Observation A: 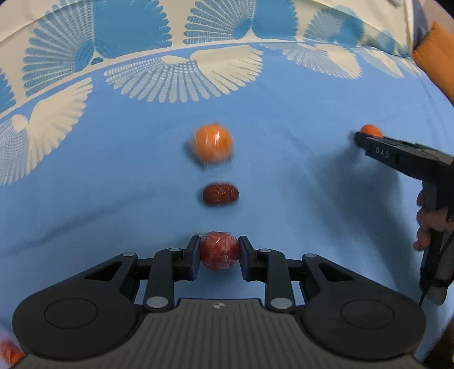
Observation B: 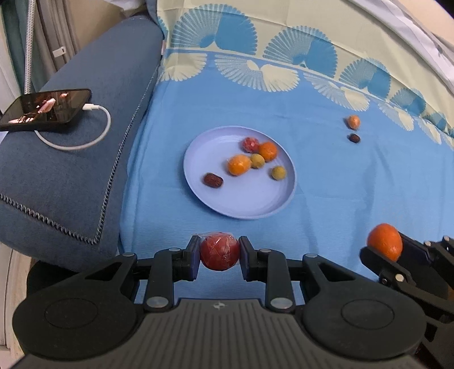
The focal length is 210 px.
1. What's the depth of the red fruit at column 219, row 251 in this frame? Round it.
Approx. 0.13 metres
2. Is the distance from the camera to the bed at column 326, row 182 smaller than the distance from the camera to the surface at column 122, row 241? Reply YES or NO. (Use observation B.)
NO
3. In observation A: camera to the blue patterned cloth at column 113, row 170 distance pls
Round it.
Approx. 0.20 metres
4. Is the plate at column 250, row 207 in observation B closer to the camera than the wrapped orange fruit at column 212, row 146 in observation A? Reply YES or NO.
NO
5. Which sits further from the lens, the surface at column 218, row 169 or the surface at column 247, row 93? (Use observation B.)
The surface at column 247, row 93
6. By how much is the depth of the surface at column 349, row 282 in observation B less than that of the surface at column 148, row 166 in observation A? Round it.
0.15 metres
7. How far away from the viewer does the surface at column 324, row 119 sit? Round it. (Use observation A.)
Approx. 0.26 metres
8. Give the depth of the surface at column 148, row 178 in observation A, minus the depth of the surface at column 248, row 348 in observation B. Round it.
0.16 metres
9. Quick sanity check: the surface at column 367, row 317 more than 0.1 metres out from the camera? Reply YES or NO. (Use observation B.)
NO
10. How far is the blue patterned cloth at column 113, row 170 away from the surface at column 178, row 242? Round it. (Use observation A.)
Approx. 0.11 metres
